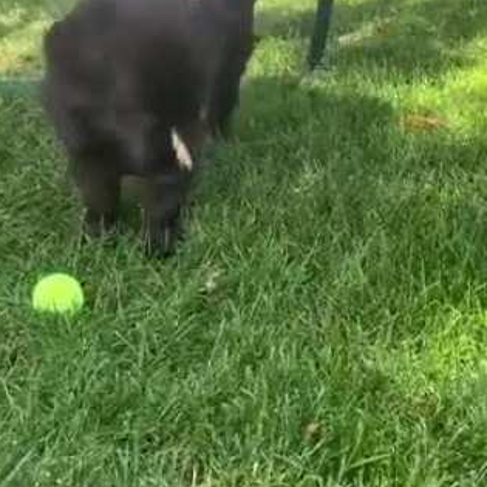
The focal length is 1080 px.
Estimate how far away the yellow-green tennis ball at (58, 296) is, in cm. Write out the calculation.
Edges: (31, 295), (84, 295)
Actual size ≈ 10.6 cm
Size in pixels = 84 - 31 = 53 px
Depth = focal length · actual size / size in pixels = 1080 · 10.6 / 53 = 216.0 cm
